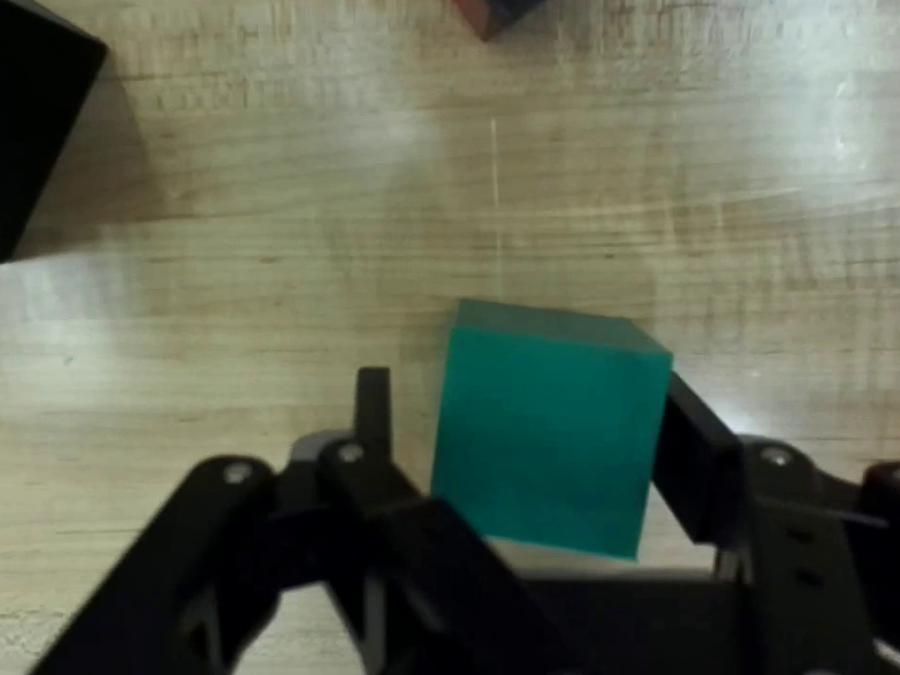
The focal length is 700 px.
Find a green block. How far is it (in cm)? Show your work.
Location: (552, 438)
Edge pixels: (439, 408), (656, 445)
Size in the image = √((656 − 439)² + (445 − 408)²) = 220 px
Physical size ≈ 4.3 cm
Distance = focal length × physical size / size in the image = 700 × 4.3 / 220 = 13.7 cm
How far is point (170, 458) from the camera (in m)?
0.204
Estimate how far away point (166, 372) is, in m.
0.199
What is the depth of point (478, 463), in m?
0.143
